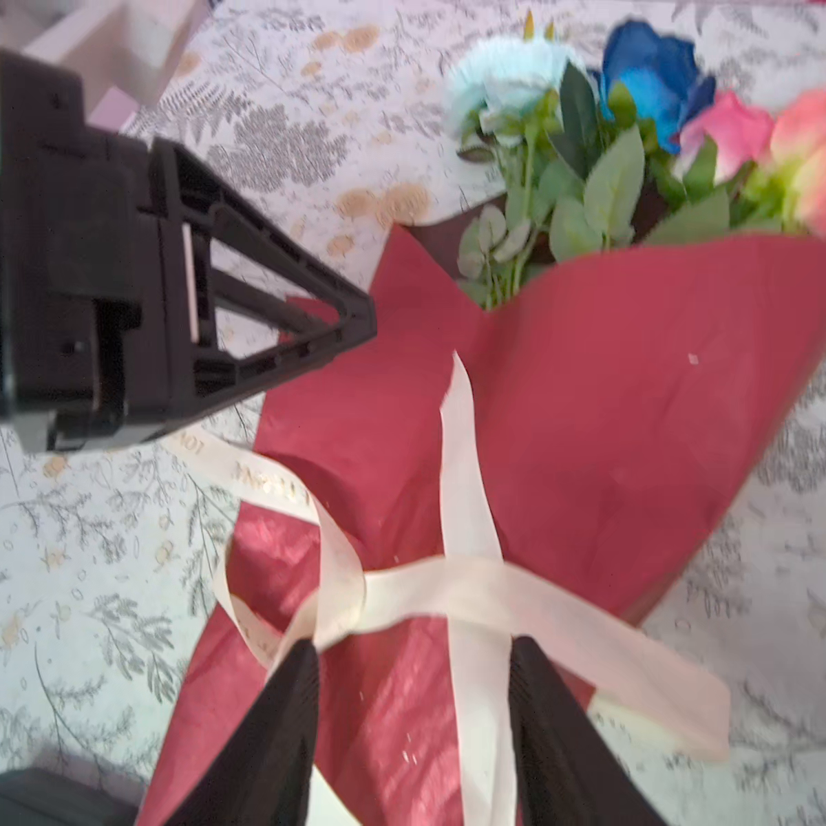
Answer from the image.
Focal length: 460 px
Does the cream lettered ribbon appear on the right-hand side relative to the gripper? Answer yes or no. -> yes
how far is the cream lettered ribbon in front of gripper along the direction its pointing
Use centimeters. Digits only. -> 6.4
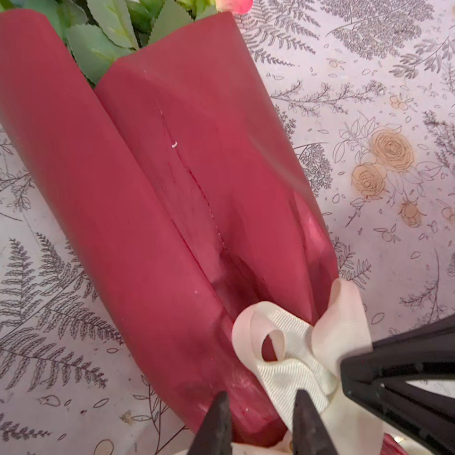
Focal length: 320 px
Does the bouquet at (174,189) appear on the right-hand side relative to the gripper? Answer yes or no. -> no
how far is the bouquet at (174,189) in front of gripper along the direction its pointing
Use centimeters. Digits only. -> 8.8
